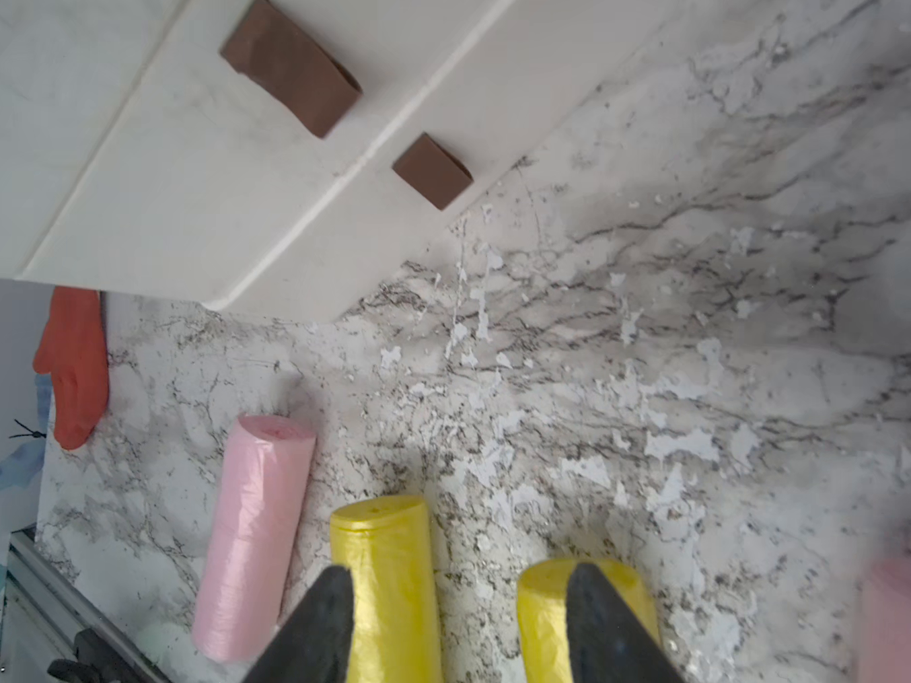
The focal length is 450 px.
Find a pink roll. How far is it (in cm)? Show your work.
Position in the image: (270, 443)
Edges: (212, 531), (292, 547)
Apparent size = √((292 - 212)² + (547 - 531)²) = 82 px
True size ≈ 4.7 cm
Distance from the camera = focal length · true size / apparent size = 450 · 4.7 / 82 = 25.8 cm
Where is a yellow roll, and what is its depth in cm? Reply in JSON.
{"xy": [377, 529], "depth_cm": 21.2}
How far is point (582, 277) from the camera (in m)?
0.213
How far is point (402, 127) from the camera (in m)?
0.177
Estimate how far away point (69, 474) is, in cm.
47.2
